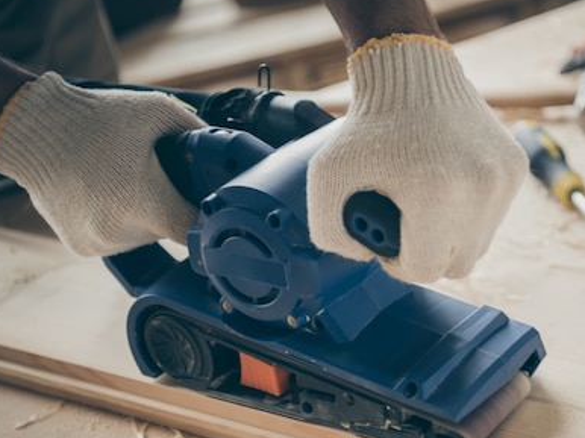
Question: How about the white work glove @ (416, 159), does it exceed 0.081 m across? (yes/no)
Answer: yes

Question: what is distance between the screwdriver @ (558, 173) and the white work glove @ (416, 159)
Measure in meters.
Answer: about 0.401 m

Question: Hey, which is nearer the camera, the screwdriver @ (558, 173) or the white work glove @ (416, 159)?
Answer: the white work glove

